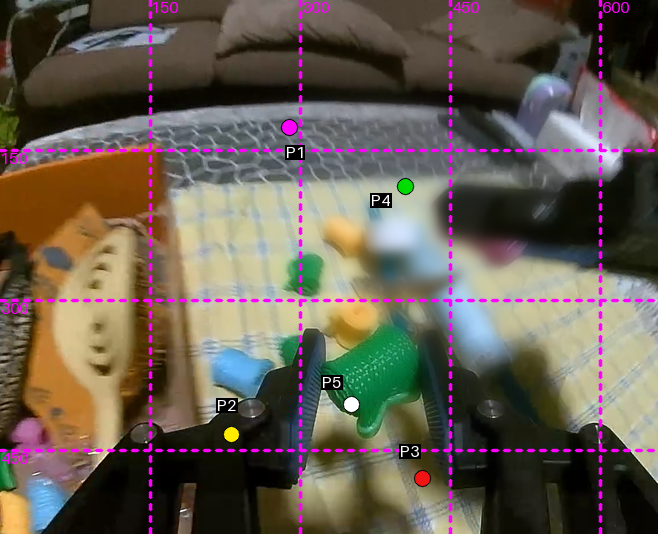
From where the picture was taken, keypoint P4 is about 0.396 m away.
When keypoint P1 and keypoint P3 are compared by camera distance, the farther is keypoint P1.
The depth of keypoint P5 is 0.112 m.
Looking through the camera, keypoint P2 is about 0.074 m away.
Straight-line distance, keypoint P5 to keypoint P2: 0.048 m.
